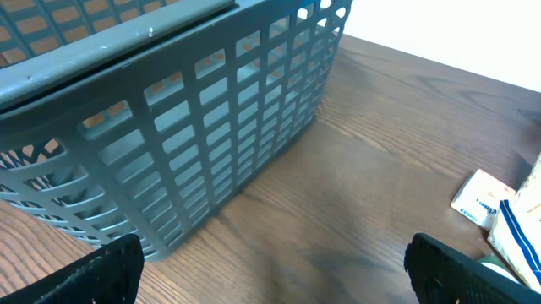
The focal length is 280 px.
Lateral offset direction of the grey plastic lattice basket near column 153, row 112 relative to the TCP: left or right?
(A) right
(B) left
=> (B) left
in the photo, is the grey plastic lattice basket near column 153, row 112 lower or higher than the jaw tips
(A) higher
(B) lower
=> (A) higher
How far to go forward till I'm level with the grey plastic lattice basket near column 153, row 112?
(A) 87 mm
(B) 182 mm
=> (A) 87 mm
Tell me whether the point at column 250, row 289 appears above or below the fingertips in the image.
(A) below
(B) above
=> (A) below
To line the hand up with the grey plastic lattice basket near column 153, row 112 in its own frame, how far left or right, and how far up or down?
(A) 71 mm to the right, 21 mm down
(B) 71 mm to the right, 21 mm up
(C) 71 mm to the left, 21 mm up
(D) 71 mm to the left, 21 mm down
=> (C) 71 mm to the left, 21 mm up
